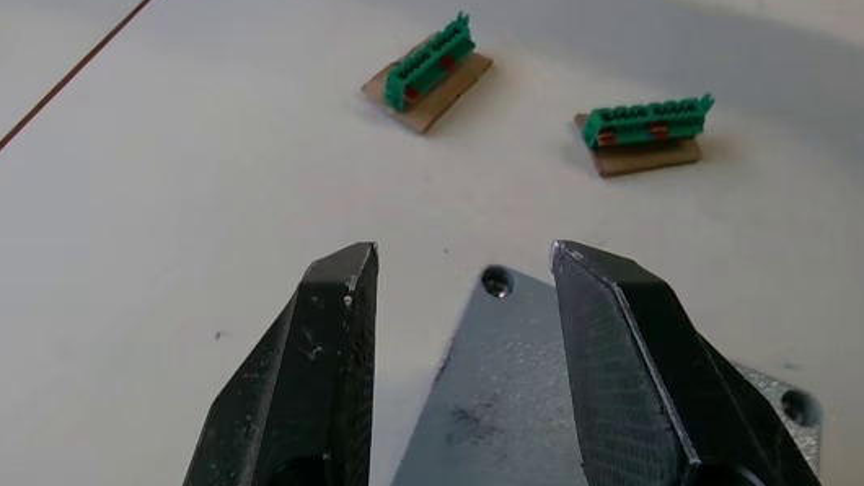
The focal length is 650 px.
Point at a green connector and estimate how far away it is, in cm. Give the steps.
Pixel: (432, 61)
Endpoints: (417, 47), (443, 79)
Span in the image = √((443 − 417)² + (79 − 47)²) = 41 px
Physical span ≈ 1.5 cm
Depth = focal length × physical span ÷ span in the image = 650 × 1.5 ÷ 41 = 23.8 cm
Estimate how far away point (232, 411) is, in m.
0.065
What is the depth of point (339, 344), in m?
0.069
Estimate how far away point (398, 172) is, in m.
0.225
